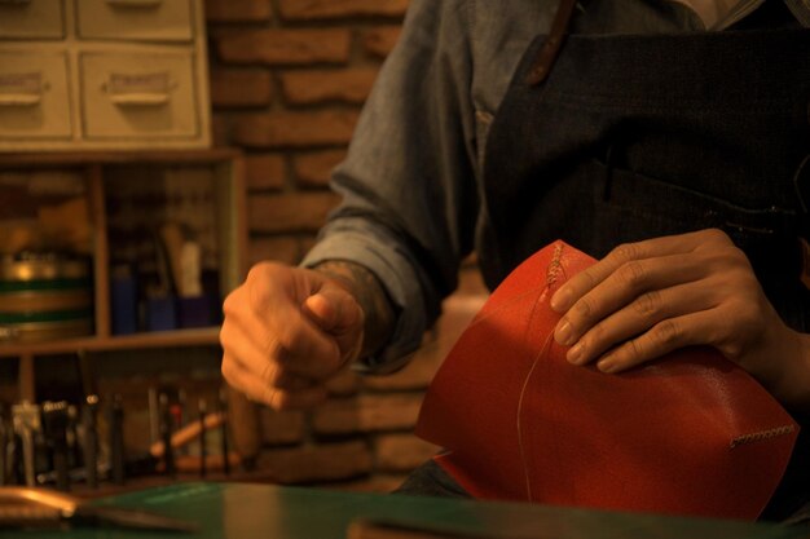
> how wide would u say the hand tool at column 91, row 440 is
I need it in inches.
0.7
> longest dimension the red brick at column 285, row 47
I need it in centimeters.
20.7
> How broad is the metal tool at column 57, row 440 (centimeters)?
2.6
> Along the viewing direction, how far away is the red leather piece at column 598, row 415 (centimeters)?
114.1
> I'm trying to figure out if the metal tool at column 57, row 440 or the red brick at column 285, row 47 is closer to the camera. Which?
metal tool
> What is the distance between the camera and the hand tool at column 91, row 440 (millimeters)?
2074
